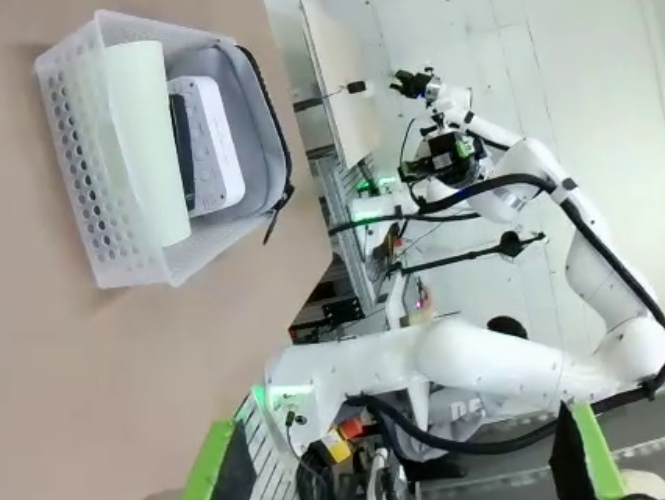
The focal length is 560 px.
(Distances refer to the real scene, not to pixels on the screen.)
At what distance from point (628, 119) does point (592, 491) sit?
3147 mm

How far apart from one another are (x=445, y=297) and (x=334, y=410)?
234.0cm

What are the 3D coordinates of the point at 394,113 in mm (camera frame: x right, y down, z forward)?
(318, -721, 2893)

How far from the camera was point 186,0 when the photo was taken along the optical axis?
0.68 m

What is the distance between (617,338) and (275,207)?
604 millimetres

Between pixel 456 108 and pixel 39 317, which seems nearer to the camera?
pixel 39 317

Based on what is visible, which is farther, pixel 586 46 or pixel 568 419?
pixel 586 46

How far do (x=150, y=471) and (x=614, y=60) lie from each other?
3040 millimetres

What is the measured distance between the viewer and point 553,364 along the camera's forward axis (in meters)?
0.84

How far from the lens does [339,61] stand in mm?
1927

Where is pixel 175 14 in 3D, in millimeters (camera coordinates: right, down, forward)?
(-198, -292, 644)

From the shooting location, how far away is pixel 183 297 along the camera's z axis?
0.55 meters

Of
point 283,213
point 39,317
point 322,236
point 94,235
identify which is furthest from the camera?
point 322,236

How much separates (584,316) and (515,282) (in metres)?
0.50

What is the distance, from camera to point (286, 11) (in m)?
1.78

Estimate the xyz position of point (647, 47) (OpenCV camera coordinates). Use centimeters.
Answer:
(169.8, -112.9, 261.6)

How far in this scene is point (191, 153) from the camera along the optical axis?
1.702 feet

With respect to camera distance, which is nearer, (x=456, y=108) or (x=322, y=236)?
(x=322, y=236)

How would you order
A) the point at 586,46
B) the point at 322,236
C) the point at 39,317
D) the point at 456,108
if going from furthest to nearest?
the point at 586,46
the point at 456,108
the point at 322,236
the point at 39,317

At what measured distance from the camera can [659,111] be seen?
8.815 ft

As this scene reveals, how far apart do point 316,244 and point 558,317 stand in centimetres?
262.0

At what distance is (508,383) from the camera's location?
84.3cm

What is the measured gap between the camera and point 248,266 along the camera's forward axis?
28.20 inches
